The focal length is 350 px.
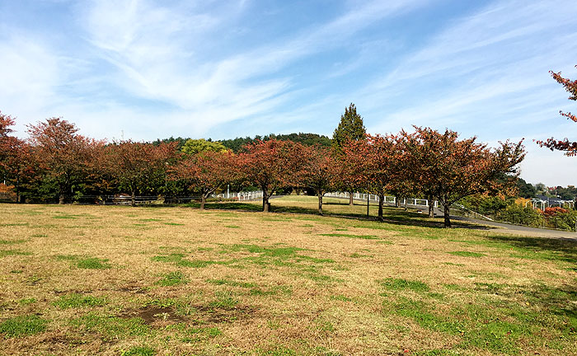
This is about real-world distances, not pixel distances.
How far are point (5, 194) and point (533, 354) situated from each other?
161 ft

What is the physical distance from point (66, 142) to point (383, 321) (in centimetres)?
4098

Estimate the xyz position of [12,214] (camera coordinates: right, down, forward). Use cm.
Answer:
(-1758, 234, 2200)

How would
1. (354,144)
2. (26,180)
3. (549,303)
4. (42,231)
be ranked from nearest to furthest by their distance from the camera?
(549,303) → (42,231) → (354,144) → (26,180)

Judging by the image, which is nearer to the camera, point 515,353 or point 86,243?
point 515,353

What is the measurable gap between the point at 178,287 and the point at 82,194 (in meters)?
39.5

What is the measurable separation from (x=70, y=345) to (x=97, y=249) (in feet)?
24.9

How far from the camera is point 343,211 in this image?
129ft

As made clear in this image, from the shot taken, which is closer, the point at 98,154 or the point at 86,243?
the point at 86,243

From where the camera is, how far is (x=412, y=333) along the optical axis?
5535 mm

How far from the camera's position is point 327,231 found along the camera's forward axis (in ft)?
65.4

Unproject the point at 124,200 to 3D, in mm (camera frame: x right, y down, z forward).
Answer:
(-21516, 2981, 45375)

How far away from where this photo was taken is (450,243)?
53.0 ft

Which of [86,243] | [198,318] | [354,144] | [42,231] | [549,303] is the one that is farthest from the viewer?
[354,144]

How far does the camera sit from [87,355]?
4.52 m

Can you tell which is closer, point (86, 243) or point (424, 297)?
point (424, 297)

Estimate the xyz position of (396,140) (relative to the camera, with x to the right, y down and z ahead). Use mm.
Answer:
(8490, -2960, 27234)

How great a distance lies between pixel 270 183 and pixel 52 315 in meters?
29.1

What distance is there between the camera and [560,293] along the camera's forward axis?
26.1ft

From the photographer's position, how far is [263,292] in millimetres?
7551

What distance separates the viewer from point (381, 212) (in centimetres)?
2838

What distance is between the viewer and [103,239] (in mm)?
13609

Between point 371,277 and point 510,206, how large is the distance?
172 ft
